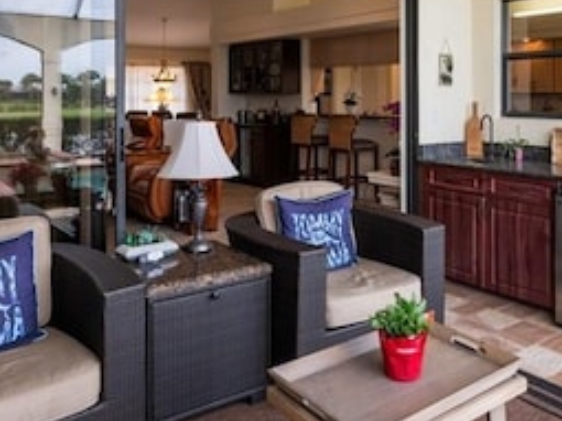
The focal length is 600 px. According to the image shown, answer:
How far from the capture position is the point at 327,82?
29.4 feet

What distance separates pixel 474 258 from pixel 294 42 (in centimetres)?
543

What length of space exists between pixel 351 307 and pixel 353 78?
252 inches

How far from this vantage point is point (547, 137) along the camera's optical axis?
4.35 metres

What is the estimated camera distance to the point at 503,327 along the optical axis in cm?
371

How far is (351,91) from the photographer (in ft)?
28.9

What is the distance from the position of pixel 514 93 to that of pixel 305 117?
12.5 ft

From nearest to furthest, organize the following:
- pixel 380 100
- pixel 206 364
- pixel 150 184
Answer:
1. pixel 206 364
2. pixel 150 184
3. pixel 380 100

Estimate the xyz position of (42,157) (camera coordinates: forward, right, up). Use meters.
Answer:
(3.04, -1.15, 0.29)

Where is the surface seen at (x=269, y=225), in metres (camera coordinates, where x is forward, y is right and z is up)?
(3.22, -0.04, -0.06)

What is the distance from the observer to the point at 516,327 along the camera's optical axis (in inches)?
146

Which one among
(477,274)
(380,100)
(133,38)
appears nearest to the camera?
(477,274)

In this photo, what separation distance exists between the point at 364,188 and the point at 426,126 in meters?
3.26

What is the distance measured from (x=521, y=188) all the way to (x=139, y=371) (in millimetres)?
2672

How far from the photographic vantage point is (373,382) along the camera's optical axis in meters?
1.92

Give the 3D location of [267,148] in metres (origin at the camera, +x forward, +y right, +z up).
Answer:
(9.12, -0.16, 1.00)

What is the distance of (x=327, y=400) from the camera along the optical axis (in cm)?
182

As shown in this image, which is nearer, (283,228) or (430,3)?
(283,228)

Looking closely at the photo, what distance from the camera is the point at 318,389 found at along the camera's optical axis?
1.89m

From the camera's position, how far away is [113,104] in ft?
10.1

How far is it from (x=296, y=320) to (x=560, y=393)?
4.36 ft

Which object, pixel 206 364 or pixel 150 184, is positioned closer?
pixel 206 364

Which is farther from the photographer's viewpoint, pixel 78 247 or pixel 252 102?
pixel 252 102
